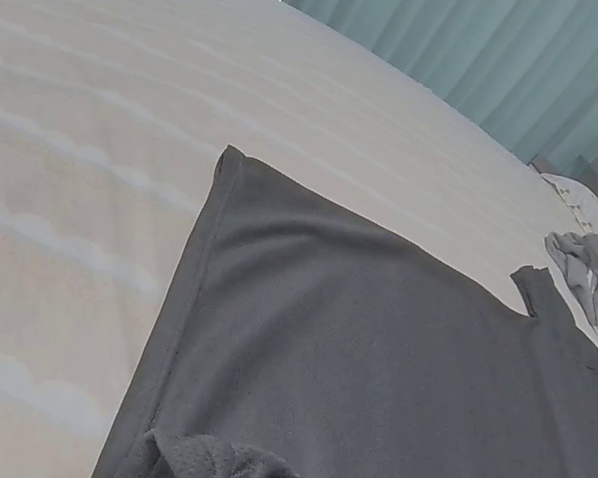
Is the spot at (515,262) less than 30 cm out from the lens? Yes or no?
No.
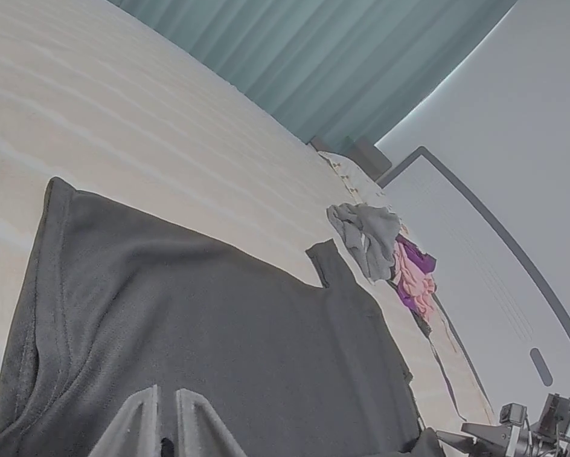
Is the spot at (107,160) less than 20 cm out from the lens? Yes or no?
No.
